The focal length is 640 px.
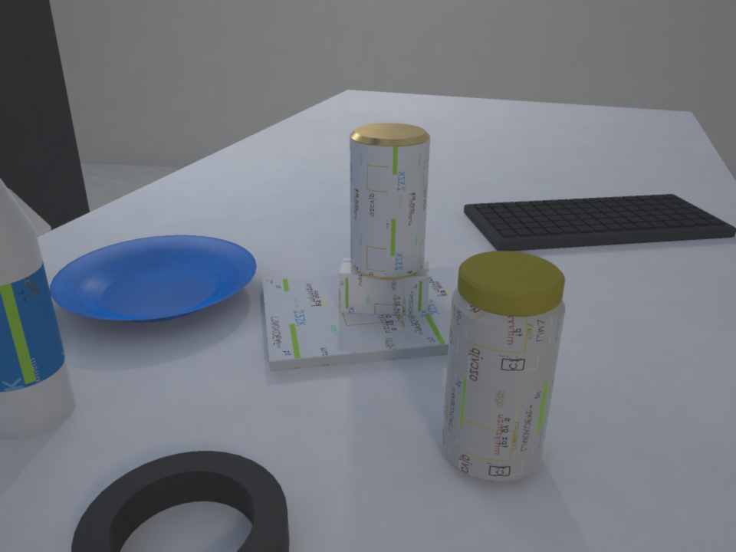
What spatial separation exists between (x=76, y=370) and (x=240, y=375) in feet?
0.43

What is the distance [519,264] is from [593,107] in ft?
4.17

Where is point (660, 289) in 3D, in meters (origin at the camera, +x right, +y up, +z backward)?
(0.298, -0.014, -0.653)

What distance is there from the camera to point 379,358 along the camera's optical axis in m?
0.53

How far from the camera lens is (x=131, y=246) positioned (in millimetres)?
691

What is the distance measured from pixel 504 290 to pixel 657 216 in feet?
1.76

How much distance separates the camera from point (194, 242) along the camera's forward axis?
2.308 ft

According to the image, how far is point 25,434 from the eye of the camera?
43.9cm

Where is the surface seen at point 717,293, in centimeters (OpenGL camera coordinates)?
(35.2, -1.7, -64.6)

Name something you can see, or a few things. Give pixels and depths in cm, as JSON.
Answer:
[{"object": "box", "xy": [383, 293], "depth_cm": 56.8}, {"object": "keyboard", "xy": [593, 222], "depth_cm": 77.5}]

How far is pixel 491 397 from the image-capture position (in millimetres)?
373

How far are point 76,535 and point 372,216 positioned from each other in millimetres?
308

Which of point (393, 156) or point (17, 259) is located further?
point (393, 156)

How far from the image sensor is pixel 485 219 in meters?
0.79

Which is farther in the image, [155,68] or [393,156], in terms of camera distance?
[155,68]

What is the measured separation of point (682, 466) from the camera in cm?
42.0

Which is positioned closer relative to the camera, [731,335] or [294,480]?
[294,480]

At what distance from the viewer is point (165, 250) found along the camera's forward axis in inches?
27.46
